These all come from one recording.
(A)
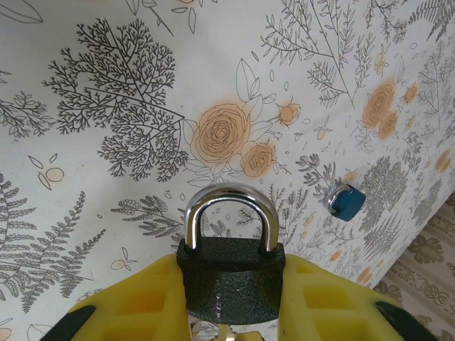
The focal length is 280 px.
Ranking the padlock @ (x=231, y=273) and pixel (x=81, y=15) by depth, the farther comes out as pixel (x=81, y=15).
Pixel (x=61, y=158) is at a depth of 13 cm.
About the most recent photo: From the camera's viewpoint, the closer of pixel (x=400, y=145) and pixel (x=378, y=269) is pixel (x=400, y=145).
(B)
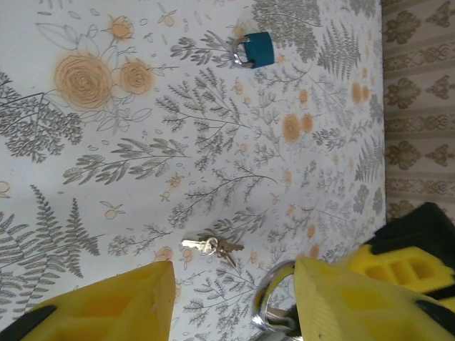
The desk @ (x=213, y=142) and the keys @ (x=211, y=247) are 11 cm apart.
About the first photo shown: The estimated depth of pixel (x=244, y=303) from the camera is 8 cm.
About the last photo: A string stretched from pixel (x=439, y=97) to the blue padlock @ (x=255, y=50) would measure 49 cm.
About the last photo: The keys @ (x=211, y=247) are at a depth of 29 cm.
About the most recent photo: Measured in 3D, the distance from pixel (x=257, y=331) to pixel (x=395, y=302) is 34 cm.
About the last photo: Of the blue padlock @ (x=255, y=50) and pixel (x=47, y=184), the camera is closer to pixel (x=47, y=184).
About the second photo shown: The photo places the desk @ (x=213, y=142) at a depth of 29 cm.
